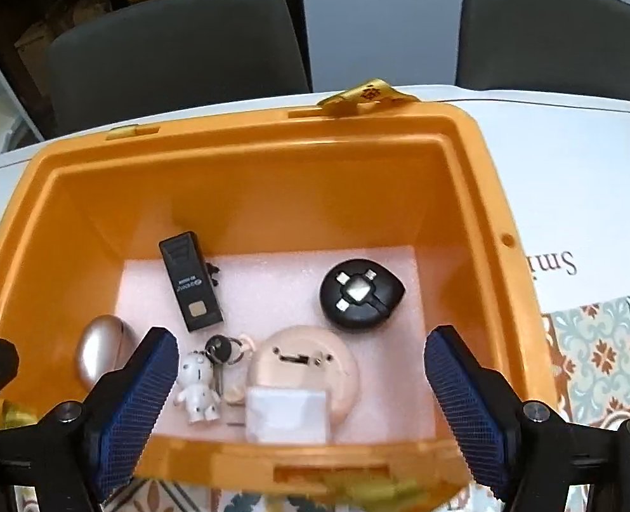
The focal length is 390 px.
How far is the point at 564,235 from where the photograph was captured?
32.2 centimetres

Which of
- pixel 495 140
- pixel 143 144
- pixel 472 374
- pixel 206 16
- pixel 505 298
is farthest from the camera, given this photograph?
pixel 206 16

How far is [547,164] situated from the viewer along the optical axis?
0.367m

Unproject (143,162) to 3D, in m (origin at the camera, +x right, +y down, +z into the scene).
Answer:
(-0.108, -0.058, 0.224)

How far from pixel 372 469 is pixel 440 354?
0.049 m

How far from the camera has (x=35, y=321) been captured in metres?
0.203

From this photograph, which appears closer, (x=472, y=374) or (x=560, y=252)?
(x=472, y=374)

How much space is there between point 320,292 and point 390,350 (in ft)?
0.217

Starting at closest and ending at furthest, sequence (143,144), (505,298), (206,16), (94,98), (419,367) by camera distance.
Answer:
(505,298) < (143,144) < (419,367) < (206,16) < (94,98)

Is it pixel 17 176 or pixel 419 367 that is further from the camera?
pixel 17 176

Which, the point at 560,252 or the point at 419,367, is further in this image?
the point at 560,252

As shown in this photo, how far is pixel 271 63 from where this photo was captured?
0.473 meters

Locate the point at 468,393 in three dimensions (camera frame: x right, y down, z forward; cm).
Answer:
(3.8, 3.4, 8.7)

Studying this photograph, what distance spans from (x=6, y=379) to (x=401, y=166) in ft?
0.785

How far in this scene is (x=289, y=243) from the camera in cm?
30.6

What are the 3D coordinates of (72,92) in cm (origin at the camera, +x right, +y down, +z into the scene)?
(-35.7, -23.5, 45.9)

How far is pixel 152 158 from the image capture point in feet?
0.732

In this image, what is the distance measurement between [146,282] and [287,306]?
0.125 meters

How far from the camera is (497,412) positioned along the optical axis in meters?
0.077

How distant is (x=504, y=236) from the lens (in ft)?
0.535

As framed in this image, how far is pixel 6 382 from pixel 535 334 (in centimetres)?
22.0

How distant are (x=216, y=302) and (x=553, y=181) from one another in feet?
1.155

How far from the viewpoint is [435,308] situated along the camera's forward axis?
0.257 m
